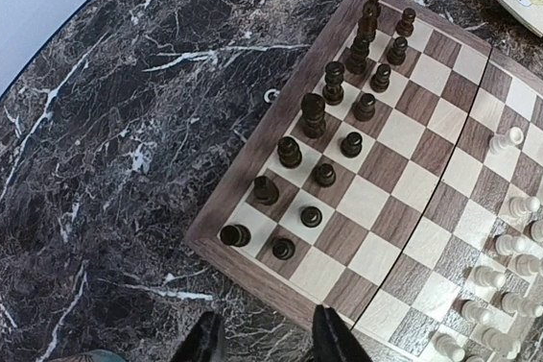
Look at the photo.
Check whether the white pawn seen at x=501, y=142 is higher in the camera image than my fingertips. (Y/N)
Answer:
Y.
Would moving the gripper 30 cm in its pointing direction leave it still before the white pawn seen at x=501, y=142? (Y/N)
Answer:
N.
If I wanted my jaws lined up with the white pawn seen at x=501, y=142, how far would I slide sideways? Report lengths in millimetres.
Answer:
188 mm right.
